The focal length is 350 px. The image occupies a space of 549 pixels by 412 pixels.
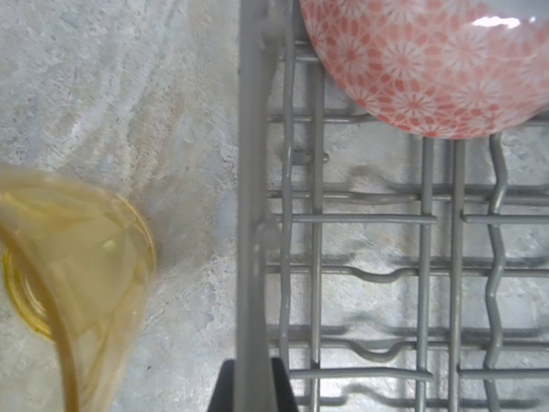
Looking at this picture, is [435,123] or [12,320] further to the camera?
[12,320]

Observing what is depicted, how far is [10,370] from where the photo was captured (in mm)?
147

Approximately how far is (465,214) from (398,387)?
0.073 m

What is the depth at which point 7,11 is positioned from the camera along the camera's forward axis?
5.23 inches

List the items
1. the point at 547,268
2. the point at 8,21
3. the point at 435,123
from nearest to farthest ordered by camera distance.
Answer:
the point at 435,123
the point at 8,21
the point at 547,268

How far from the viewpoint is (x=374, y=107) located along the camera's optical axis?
4.35 inches

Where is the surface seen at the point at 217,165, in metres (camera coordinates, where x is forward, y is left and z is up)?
(0.145, 0.025, 0.016)

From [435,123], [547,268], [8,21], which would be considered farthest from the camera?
[547,268]

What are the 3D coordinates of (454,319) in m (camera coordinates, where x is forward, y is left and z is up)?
(0.155, -0.074, -0.043)

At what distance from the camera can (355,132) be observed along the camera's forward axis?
14.6cm

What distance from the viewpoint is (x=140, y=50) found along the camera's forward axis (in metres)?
0.138

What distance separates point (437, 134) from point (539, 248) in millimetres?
81

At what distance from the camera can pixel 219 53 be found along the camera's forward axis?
141 mm

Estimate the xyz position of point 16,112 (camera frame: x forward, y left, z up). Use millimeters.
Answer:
(137, 109, 37)

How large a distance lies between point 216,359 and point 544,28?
5.93 inches

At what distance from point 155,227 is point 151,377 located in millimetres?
61

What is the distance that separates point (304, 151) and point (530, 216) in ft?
0.315

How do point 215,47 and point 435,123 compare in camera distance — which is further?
point 215,47

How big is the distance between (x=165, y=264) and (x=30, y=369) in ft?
0.236

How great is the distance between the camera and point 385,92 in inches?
4.03

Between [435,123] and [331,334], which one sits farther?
[331,334]

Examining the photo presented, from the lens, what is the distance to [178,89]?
14.1 centimetres

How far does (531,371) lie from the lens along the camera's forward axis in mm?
159
